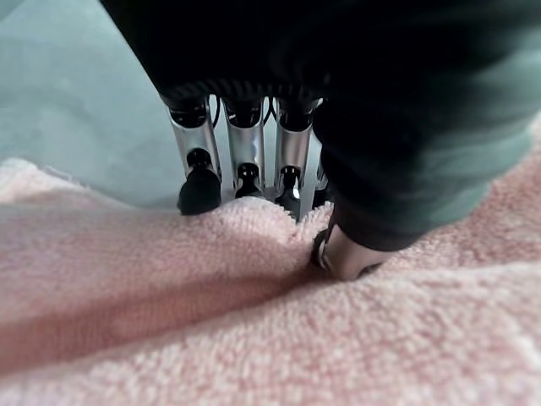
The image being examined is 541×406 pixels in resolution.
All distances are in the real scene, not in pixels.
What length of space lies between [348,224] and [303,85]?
4.5 centimetres

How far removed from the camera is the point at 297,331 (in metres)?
0.105

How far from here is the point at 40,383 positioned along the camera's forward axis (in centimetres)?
9.9

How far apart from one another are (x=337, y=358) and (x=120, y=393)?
0.264ft

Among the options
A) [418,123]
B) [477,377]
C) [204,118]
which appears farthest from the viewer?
[204,118]

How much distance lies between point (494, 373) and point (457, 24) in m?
0.102

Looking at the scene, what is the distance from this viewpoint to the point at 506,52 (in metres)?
0.037

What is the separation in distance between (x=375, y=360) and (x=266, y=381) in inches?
1.55

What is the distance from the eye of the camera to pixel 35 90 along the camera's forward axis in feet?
0.526

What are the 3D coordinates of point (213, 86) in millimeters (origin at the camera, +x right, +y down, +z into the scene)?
(-18, -38, 77)

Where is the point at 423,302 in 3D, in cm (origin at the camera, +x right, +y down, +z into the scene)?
(5.6, 3.2, 10.2)

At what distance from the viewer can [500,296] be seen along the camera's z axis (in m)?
0.101

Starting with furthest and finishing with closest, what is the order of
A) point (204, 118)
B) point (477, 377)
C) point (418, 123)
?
point (204, 118) → point (477, 377) → point (418, 123)

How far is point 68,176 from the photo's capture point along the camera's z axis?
149 mm

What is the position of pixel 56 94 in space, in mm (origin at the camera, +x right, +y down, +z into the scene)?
(-134, -76, 160)

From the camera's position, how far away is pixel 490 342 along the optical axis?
0.091 metres

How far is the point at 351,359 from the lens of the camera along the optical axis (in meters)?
0.095

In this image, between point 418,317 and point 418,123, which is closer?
point 418,123

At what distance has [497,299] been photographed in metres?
0.101

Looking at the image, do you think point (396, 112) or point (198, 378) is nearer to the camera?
point (396, 112)

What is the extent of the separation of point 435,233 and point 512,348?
0.147ft

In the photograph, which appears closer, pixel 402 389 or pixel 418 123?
pixel 418 123

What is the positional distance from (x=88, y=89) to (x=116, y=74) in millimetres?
19
